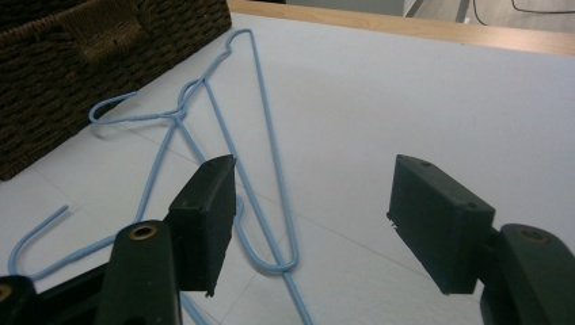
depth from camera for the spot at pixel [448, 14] The camera is 172.5 centimeters from the spot at pixel [448, 14].
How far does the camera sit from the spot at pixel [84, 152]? Roughly 31.8 centimeters from the viewpoint.
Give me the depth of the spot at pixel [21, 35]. Looks like 27.3 centimeters.
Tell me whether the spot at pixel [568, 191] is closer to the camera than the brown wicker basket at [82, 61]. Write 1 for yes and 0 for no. 1
